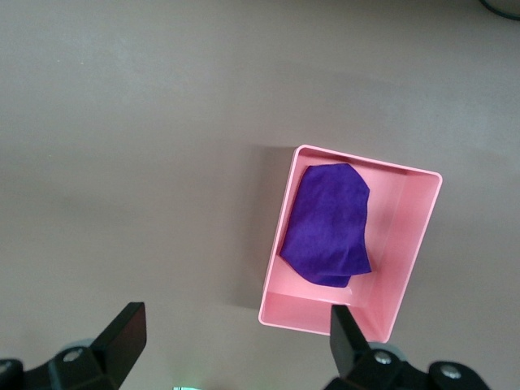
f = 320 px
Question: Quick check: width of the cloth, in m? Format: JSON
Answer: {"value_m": 0.148}

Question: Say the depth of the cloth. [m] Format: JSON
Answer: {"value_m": 0.607}

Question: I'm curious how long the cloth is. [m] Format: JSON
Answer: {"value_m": 0.240}

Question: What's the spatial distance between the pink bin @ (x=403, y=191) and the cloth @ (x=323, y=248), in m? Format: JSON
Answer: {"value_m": 0.187}

